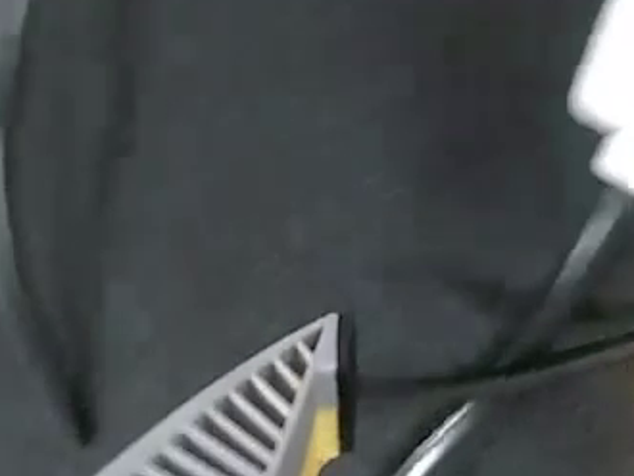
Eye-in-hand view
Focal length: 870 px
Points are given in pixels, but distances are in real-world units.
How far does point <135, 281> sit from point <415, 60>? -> Around 7.1cm
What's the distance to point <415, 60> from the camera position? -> Around 15.3cm
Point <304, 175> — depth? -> Around 16.3cm
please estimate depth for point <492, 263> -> Around 15.5cm
